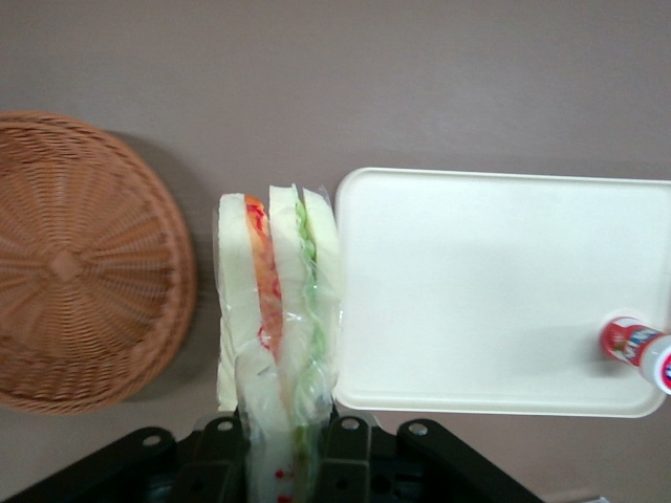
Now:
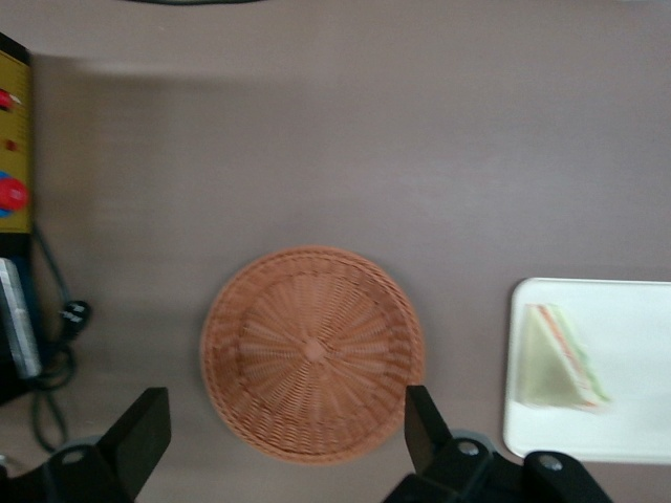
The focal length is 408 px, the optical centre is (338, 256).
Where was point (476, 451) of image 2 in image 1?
on the gripper
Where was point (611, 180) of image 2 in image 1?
[475, 31]
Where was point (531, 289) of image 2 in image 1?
[357, 184]
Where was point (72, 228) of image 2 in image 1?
out of view
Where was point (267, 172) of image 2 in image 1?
out of view
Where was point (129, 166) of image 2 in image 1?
out of view
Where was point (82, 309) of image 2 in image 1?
out of view
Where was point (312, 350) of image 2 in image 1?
[61, 265]
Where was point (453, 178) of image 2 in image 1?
[249, 25]
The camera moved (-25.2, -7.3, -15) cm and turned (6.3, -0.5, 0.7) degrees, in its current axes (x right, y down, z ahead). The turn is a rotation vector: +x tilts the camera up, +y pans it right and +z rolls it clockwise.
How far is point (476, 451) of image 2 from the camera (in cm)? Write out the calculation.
Same point in image 1: it moves with the camera, so can't triangulate
Estimated depth ~ 10.3 cm
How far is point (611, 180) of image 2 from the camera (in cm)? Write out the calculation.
Same point in image 1: (475, 31)
Lens distortion: small
Corrected for the turn = (475, 31) rotated by (-6.3, 0.5, -0.7) degrees = (469, 84)
Parallax in x = 469 - 611 = -142 px
Pixels from centre = 469 - 338 = 131 px
Depth = (focal length * move right - pixels from centre * move ahead) / parallax = (408 * (-25.2) - 131 * (-15)) / (-142) = (-10281.6 - (-1965)) / (-142) = -8316.6 / (-142) = 58.6 cm
